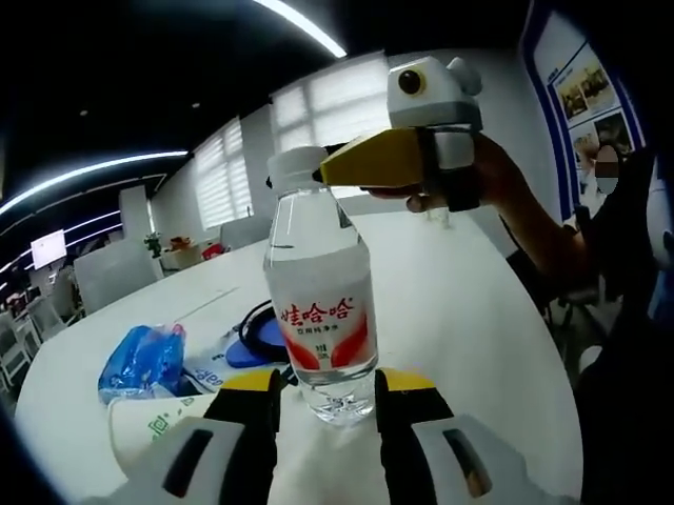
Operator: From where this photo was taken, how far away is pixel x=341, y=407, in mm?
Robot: 123
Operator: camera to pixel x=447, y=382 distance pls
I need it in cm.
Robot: 15.0
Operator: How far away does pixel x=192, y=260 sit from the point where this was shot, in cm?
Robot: 249.0
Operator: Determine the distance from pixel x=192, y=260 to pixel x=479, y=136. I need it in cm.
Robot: 308.5
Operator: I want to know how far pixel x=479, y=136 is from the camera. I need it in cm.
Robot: 13.3
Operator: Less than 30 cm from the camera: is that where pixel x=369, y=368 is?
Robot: Yes.
